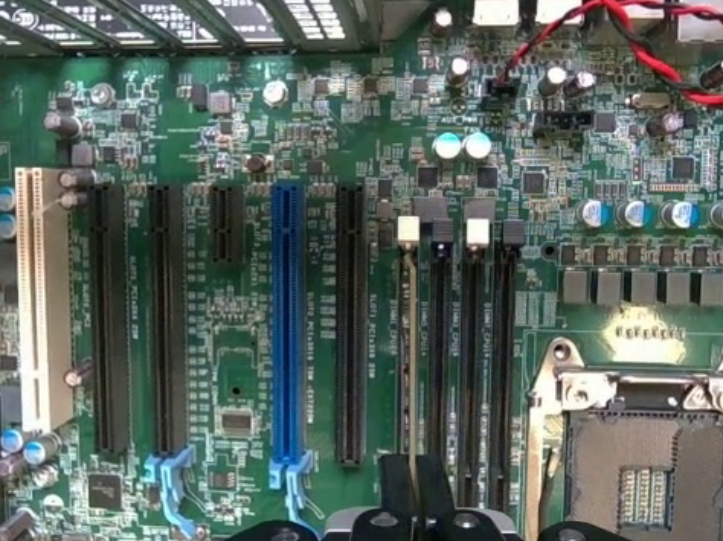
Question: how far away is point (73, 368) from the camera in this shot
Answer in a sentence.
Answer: That's 20.4 centimetres.

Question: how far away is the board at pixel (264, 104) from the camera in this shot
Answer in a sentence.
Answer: That's 19.5 centimetres.

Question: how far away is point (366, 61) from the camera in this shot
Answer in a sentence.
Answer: That's 19.1 centimetres.

